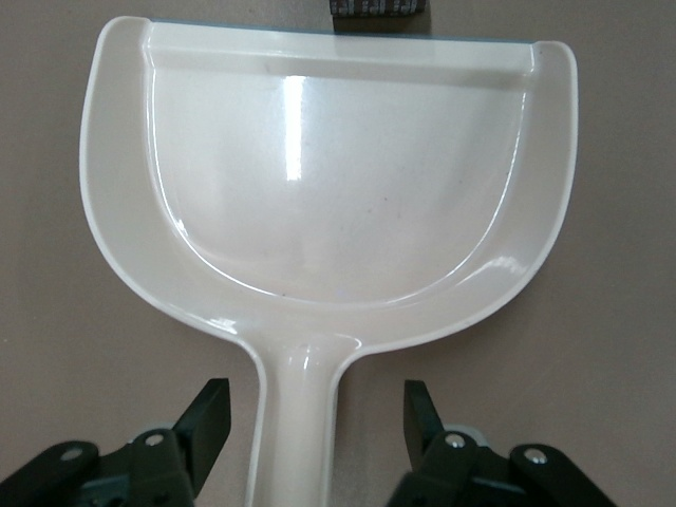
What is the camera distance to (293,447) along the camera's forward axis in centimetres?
15.2

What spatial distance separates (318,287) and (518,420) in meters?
0.128

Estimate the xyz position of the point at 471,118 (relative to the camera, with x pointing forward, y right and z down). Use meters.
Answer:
(0.218, 0.070, -0.075)

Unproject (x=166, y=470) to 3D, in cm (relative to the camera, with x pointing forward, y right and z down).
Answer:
(9.3, -4.0, 4.9)

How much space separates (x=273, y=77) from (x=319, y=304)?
0.126 metres

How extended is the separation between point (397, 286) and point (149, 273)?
0.119 m

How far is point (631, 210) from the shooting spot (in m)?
0.220

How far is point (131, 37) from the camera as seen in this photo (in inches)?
8.36

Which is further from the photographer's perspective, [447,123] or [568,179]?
[447,123]

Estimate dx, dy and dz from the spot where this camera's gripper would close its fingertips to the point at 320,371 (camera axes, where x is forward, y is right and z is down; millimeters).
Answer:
(-1, 2, -17)

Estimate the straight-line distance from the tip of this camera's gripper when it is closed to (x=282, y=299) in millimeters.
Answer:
64

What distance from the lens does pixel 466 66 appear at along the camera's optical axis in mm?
217

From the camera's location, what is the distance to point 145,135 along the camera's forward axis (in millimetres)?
218

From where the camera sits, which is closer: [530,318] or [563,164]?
[563,164]

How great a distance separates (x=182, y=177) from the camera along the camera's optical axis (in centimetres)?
21.9

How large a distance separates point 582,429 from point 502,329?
2.66 inches

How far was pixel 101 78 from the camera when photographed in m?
0.195

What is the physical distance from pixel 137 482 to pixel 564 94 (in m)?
0.227

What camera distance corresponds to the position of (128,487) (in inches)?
3.76

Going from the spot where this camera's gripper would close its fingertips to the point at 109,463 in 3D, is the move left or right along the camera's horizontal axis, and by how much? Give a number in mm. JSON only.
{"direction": "left", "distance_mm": 52}

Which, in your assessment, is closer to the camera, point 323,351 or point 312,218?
point 323,351

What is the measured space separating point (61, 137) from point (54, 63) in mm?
43

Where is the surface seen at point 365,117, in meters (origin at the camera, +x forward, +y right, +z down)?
(0.221, 0.013, -0.076)

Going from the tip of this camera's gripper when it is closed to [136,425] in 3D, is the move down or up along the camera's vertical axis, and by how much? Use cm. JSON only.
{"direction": "down", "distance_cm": 3.0}

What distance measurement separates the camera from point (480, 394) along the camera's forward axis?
0.716ft
